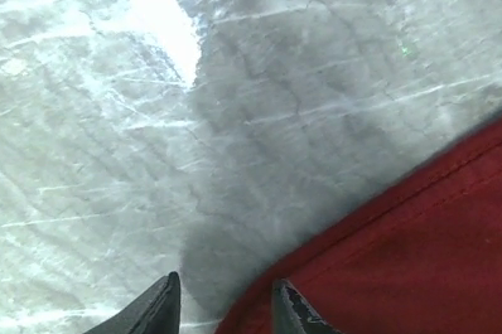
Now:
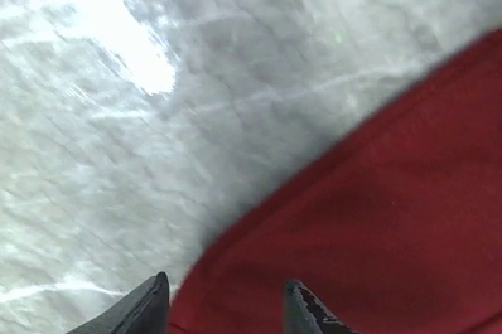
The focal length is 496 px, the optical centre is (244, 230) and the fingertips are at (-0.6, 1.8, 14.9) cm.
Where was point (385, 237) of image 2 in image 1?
[474, 279]
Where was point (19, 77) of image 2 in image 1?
[49, 78]
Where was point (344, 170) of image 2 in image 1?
[430, 198]
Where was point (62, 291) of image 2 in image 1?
[91, 318]
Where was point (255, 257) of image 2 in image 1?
[312, 293]
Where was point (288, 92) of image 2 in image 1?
[366, 103]
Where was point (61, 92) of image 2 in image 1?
[96, 96]
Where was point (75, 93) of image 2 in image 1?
[111, 98]
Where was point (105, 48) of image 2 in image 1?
[149, 45]
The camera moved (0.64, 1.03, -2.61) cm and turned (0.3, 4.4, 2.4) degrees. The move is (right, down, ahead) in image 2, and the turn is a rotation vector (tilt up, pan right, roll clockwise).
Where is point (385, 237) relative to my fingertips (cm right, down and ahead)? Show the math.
Match in image 1: (474, 279)
Lens distortion: small
With the camera's turn undone = (474, 279) rotated by (-0.3, -4.4, -2.4) degrees = (431, 271)
Shift in x = 431 - 385 = 46 px
Pixels from centre = 431 - 244 = 187 px
Depth = (focal length * move right - pixels from centre * move ahead) / shift = (496 * 0.64 - 187 * (-2.61)) / 46 = (317.44 - (-488.07)) / 46 = 805.51 / 46 = 17.5 cm
Right of the camera = (x - centre x) * depth / focal length = (385 - 244) * 17.5 / 496 = 5.0 cm
Down from the camera = (y - centre y) * depth / focal length = (237 - 230) * 17.5 / 496 = 0.2 cm
Offset = (right, down, depth) - fingertips = (5.0, 0.2, 17.5) - (-0.6, 1.8, 14.9) = (5.6, -1.6, 2.6) cm
Between the fingers? no
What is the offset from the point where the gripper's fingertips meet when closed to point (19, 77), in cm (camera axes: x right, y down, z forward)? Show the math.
Match in image 1: (49, 78)
Lens distortion: small
With the camera's turn undone = (49, 78) rotated by (-0.3, -4.4, -2.4) degrees = (-3, 85)
Shift in x = -3 - 19 = -22 px
Pixels from centre = -3 - 244 = -247 px
Depth = (focal length * move right - pixels from centre * move ahead) / shift = (496 * 0.64 - (-247) * (-2.61)) / (-22) = (317.44 - 644.67) / (-22) = -327.23 / (-22) = 14.9 cm
Right of the camera = (x - centre x) * depth / focal length = (19 - 244) * 14.9 / 496 = -6.8 cm
Down from the camera = (y - centre y) * depth / focal length = (77 - 230) * 14.9 / 496 = -4.6 cm
Offset = (right, down, depth) - fingertips = (-6.8, -4.6, 14.9) - (-0.6, 1.8, 14.9) = (-6.2, -6.4, 0.0) cm
Between the fingers? no
